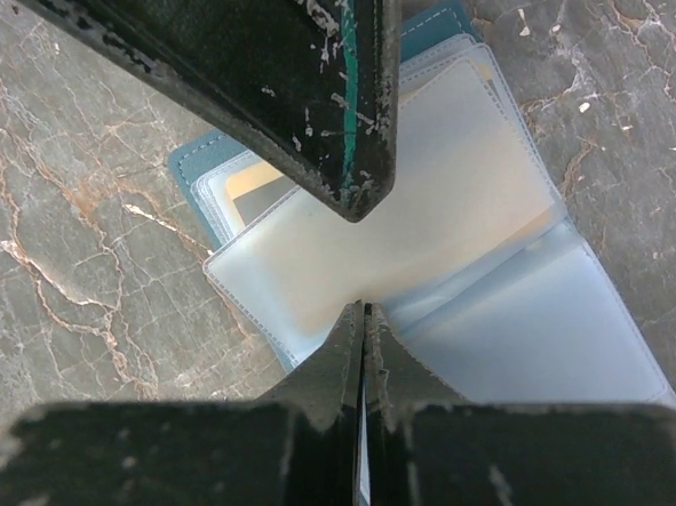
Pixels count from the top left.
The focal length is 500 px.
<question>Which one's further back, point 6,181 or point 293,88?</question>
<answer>Point 6,181, I'd say.</answer>
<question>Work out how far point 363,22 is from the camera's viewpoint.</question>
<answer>Looks like 0.078 metres.</answer>
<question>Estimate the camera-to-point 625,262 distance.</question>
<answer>0.157 metres or so.</answer>
